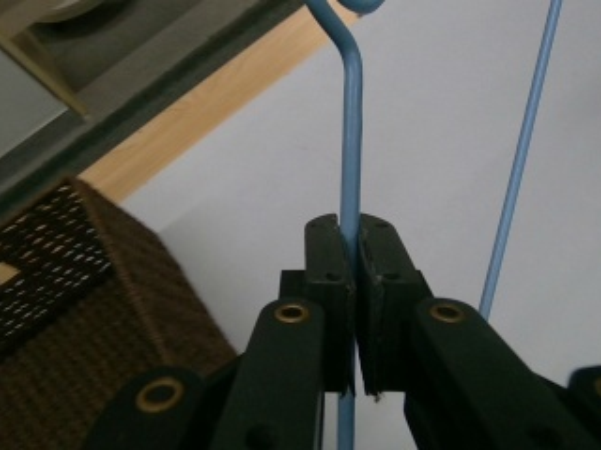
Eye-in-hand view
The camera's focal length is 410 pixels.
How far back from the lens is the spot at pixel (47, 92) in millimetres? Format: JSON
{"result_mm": 1280}
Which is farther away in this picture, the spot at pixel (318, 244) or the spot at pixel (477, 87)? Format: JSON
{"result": "spot at pixel (477, 87)"}
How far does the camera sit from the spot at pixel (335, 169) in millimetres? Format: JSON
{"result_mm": 390}
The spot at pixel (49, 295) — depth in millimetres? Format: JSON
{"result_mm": 377}
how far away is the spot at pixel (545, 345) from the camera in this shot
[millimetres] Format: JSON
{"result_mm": 290}
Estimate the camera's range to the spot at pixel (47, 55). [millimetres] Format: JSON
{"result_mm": 1560}
